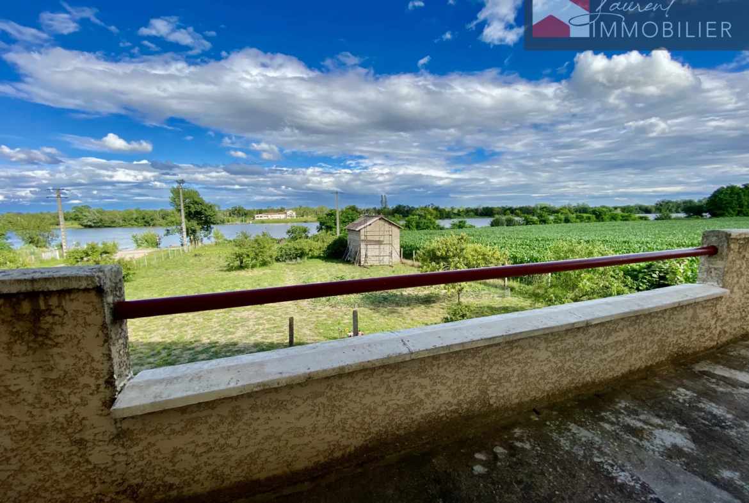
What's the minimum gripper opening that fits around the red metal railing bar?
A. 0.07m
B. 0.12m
A
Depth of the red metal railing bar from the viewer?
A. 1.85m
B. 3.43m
A
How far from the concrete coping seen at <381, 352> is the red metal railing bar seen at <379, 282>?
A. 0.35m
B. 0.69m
A
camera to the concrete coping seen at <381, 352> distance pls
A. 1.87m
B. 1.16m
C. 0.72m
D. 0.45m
A
